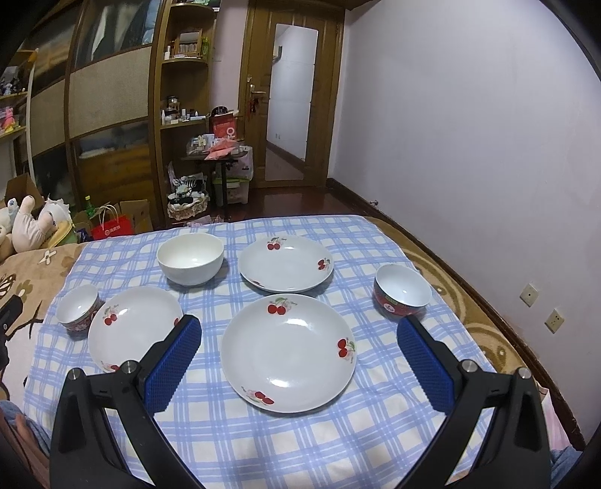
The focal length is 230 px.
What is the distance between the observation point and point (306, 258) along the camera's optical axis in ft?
1.652

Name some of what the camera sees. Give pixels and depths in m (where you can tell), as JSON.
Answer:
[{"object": "wall", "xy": [488, 151]}, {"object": "blue checked cloth", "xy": [301, 444], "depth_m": 0.204}, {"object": "small red-patterned bowl", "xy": [78, 307]}, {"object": "plain white bowl", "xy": [191, 258], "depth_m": 0.452}]

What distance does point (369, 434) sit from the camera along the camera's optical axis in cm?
21.1

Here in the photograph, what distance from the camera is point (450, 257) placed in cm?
114.3

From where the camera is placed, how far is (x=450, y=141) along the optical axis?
39.24 inches

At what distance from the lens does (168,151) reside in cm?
127.2

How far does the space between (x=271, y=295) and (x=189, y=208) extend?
1.144 metres

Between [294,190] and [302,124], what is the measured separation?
0.670 m

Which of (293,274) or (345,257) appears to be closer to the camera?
(293,274)

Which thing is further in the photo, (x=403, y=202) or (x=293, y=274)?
(x=403, y=202)

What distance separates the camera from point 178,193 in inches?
51.33

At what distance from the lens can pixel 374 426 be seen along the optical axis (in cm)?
21.9

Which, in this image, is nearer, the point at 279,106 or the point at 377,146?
the point at 377,146

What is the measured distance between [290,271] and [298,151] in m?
1.998

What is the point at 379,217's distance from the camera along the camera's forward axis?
5.665 ft

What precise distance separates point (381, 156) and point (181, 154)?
58.03 inches

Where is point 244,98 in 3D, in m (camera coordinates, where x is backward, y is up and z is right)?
(-1.618, 1.279, -0.468)

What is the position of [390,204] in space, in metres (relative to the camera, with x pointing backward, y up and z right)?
(-1.589, 0.335, 0.670)
